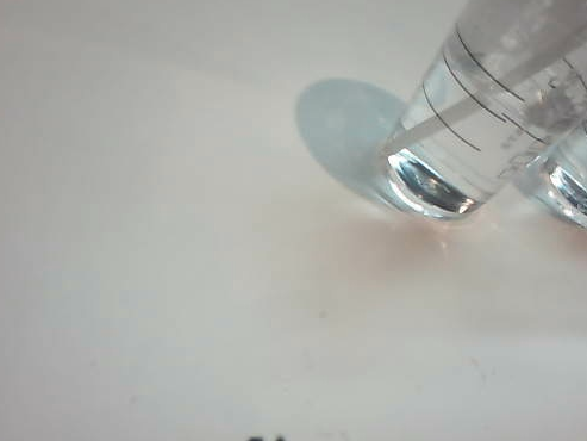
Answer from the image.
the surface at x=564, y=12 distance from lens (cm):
20.3
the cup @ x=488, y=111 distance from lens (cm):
24.3
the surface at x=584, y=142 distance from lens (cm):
33.4
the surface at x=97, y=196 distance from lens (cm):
22.3
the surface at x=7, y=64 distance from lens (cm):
24.7
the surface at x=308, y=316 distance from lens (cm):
22.5
